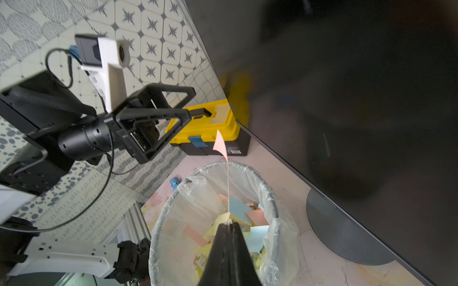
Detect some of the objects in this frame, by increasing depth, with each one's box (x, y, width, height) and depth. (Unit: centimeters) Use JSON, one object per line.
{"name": "blue sticky note", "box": [243, 225, 26, 28], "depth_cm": 33.7}
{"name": "pink sticky note", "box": [184, 226, 24, 21], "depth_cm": 35.7}
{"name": "white trash bin", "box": [149, 161, 152, 125], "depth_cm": 36.9}
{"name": "blue sticky note", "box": [229, 195, 23, 30], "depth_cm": 38.3}
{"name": "pink sticky note", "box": [245, 209, 24, 17], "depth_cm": 38.6}
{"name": "yellow toolbox", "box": [166, 99, 84, 57], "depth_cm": 61.8}
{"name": "small blue object", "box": [188, 136, 20, 12], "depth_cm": 64.5}
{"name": "small blue object", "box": [170, 177, 10, 14], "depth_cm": 71.2}

